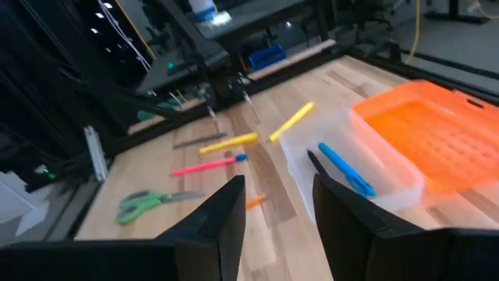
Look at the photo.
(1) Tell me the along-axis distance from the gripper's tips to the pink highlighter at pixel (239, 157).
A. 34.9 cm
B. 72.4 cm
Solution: A
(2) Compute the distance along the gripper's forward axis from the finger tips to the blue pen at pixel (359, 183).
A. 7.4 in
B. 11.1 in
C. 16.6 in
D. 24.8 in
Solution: A
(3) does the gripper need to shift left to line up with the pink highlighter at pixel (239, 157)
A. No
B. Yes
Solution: B
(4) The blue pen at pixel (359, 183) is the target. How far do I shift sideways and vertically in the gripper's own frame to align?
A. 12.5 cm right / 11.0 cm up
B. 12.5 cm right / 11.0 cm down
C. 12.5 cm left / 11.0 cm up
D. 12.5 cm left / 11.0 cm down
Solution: B
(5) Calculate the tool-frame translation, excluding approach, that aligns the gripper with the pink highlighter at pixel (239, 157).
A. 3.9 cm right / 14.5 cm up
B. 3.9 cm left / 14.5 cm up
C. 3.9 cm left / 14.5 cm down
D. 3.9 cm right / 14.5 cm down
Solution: C
